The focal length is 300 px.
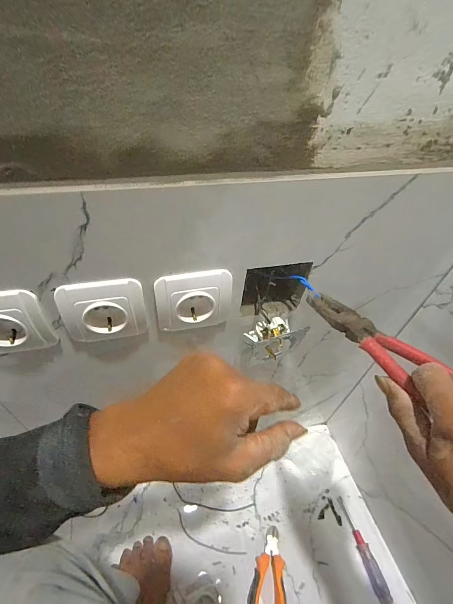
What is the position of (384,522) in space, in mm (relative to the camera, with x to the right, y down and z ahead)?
(314, 445, 590)

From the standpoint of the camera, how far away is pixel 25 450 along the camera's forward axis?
0.229 m

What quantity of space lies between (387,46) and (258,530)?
71.3 centimetres

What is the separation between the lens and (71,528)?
527 millimetres

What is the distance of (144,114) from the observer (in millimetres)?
214

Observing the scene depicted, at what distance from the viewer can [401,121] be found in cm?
27.8

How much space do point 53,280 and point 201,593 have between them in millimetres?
561

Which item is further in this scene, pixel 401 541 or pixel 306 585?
pixel 401 541

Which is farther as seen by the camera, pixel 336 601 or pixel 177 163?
pixel 336 601

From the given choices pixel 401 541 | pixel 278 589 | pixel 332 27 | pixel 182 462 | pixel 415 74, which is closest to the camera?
pixel 182 462

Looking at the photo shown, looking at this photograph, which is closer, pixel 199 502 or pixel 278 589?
pixel 278 589

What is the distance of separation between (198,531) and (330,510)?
0.899 ft

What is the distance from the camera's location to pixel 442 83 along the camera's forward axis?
268 millimetres

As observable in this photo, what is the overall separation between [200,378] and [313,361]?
34.4cm

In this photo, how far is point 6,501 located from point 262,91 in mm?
358

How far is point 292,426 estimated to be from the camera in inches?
8.74

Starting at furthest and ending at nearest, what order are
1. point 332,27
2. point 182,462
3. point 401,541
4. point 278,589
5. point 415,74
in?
point 401,541, point 278,589, point 415,74, point 332,27, point 182,462

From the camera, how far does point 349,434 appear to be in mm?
681

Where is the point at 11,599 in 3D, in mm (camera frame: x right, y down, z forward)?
(-137, 190, 169)

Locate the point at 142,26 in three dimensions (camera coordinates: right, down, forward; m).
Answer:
(-0.049, -0.157, 0.186)

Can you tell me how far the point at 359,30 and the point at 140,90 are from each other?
0.489 feet

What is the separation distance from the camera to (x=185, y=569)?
19.90 inches

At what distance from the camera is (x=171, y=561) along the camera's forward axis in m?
0.509
